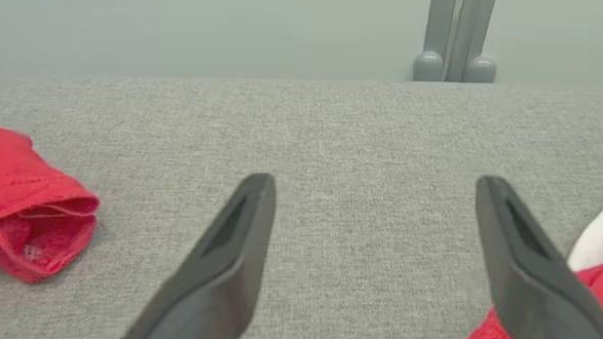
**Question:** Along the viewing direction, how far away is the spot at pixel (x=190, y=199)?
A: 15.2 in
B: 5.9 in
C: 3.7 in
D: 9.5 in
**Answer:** D

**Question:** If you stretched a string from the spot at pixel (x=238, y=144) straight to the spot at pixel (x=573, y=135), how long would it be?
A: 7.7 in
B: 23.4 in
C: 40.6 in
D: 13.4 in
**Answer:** A

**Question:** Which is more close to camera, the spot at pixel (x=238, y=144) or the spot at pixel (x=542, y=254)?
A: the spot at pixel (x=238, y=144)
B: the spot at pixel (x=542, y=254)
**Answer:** B

